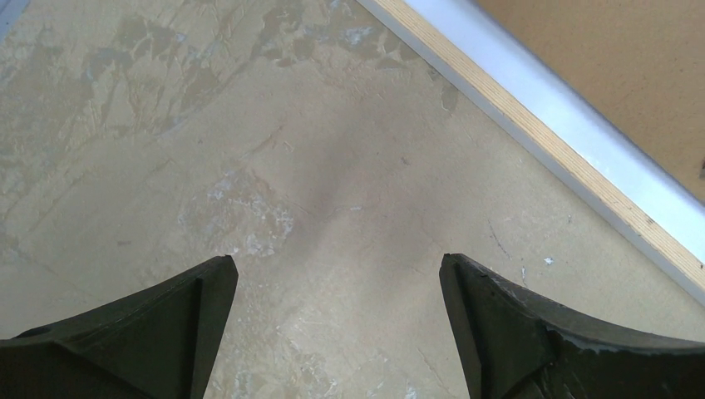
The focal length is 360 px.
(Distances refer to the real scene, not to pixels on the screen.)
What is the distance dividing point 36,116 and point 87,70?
0.189 feet

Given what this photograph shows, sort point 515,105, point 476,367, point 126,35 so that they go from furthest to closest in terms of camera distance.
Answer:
point 126,35
point 515,105
point 476,367

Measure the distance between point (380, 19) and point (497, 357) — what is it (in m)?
0.263

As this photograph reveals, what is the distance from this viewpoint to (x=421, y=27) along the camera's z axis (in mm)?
266

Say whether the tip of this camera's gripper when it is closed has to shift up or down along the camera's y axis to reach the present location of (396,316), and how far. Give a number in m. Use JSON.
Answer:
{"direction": "down", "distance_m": 0.064}

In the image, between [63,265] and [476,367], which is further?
[63,265]

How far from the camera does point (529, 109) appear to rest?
0.277 m

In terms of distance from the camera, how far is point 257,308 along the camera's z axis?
11.22 inches

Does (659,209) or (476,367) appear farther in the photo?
(659,209)

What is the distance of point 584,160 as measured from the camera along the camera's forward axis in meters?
0.265

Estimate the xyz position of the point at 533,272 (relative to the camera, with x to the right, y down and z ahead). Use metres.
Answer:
(0.137, 0.054, 0.277)

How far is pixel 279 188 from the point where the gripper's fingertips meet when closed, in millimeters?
151

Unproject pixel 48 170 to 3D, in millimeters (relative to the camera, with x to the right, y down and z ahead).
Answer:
(-256, -27, 292)

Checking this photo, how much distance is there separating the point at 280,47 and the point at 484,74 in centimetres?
16.1

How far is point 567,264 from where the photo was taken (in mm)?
276

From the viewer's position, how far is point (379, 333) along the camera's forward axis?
281 mm

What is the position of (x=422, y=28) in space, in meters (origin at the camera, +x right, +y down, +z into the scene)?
(0.049, -0.131, 0.266)

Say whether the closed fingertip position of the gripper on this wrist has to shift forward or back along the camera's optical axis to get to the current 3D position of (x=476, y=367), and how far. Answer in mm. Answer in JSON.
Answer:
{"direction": "back", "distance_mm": 34}

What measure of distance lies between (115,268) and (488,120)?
323mm

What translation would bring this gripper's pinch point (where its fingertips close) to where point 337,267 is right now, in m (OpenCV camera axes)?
(-0.009, 0.026, 0.134)

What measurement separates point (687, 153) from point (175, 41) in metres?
0.410

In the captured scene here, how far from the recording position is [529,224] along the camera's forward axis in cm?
27.7

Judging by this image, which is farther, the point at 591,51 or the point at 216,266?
the point at 591,51

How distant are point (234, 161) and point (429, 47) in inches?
6.88

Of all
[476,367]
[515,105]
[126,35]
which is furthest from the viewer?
[126,35]

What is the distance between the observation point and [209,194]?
287 mm

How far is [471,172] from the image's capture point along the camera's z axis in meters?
0.279
